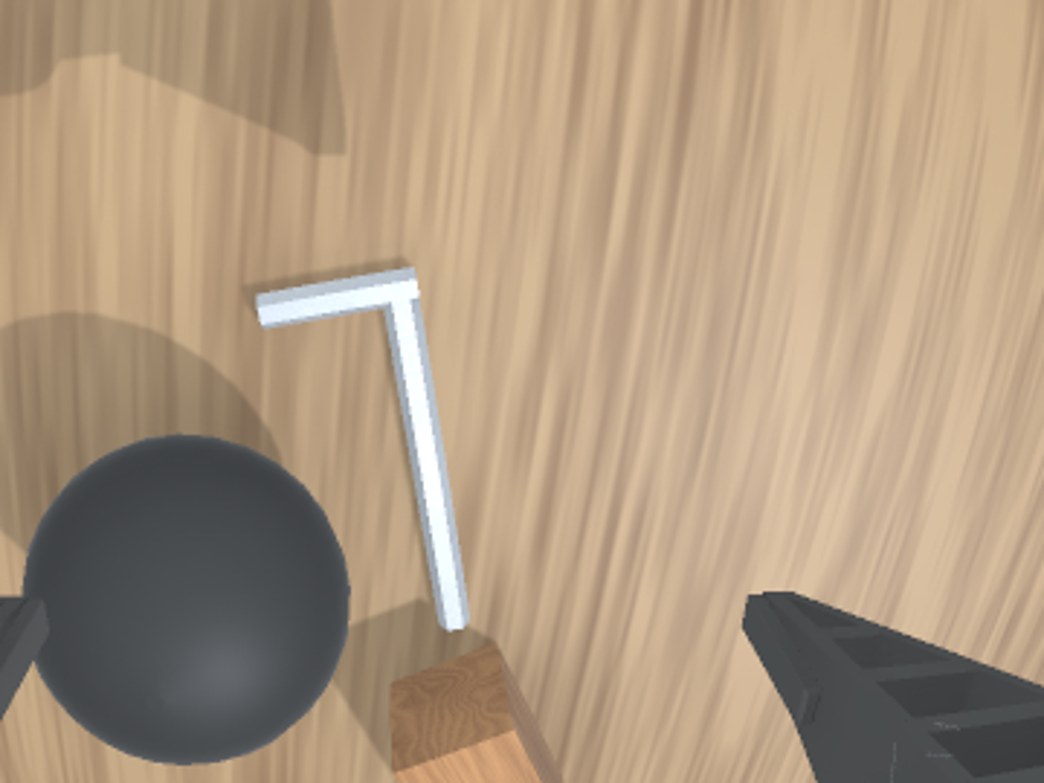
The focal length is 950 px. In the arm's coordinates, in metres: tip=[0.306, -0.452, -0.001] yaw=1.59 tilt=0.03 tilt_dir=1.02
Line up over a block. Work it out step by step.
Block: pixel (482, 772)
Where the gripper would land: (383, 364)
Offset right in the image ≈ 0.021 m
Offset up in the image ≈ -0.084 m
Image right, in the arm's axes = (cos(yaw), sin(yaw)) = (cos(1.59), sin(1.59)) = (-0.019, 1.000)
Image up, in the arm's axes = (-sin(yaw), cos(yaw)) = (-1.000, -0.019)
Move = offset right × image right + offset up × image up = 0.021 × (-0.019, 1.000) + (-0.084) × (-1.000, -0.019) = (0.084, 0.023) m
Target = tip + move = (0.306, -0.452) + (0.084, 0.023) = (0.390, -0.429) m
Length of the move = √(0.084² + 0.023²) = 0.087 m
Lined up already (within 0.02 m)? 0.087 ≥ 0.02, so no
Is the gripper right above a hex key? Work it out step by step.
Hex key: pixel (413, 404)
Where the gripper would land: (383, 364)
Offset right in the image ≈ 0.006 m
Offset up in the image ≈ -0.006 m
Image right, in the arm's axes = (cos(yaw), sin(yaw)) = (cos(1.59), sin(1.59)) = (-0.019, 1.000)
Image up, in the arm's axes = (-sin(yaw), cos(yaw)) = (-1.000, -0.019)
Move = offset right × image right + offset up × image up = 0.006 × (-0.019, 1.000) + (-0.006) × (-1.000, -0.019) = (0.006, 0.006) m
Target = tip + move = (0.306, -0.452) + (0.006, 0.006) = (0.312, -0.446) m
Length of the move = √(0.006² + 0.006²) = 0.008 m
Lined up (within 0.02 m)? 0.008 < 0.02, so yes
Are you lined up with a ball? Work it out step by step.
Ball: pixel (187, 598)
Where the gripper would land: (383, 364)
Offset right in the image ≈ -0.034 m
Offset up in the image ≈ -0.020 m
Image right, in the arm's axes = (cos(yaw), sin(yaw)) = (cos(1.59), sin(1.59)) = (-0.019, 1.000)
Image up, in the arm's axes = (-sin(yaw), cos(yaw)) = (-1.000, -0.019)
Move = offset right × image right + offset up × image up = -0.034 × (-0.019, 1.000) + (-0.020) × (-1.000, -0.019) = (0.021, -0.034) m
Target = tip + move = (0.306, -0.452) + (0.021, -0.034) = (0.327, -0.486) m
Length of the move = √(0.021² + (-0.034)²) = 0.040 m
Lined up (within 0.02 m)? 0.040 ≥ 0.02, so no
